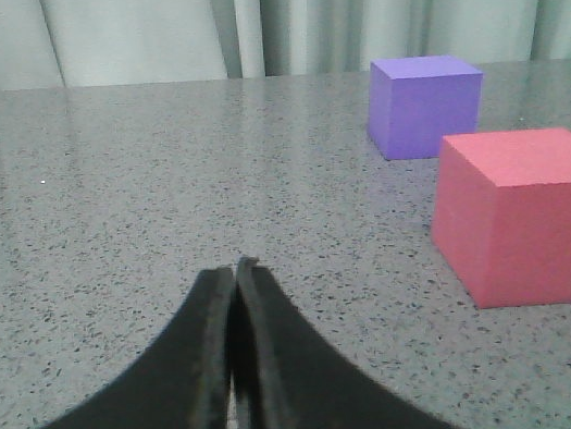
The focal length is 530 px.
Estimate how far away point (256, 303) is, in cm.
10.0
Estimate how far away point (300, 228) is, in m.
0.30
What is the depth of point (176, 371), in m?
0.07
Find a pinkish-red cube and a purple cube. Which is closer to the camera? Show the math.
Pinkish-red cube: pixel (505, 229), depth ≈ 21.6 cm
Purple cube: pixel (424, 98), depth ≈ 36.3 cm
Compare the depths: 21.6 < 36.3
Closer: pinkish-red cube
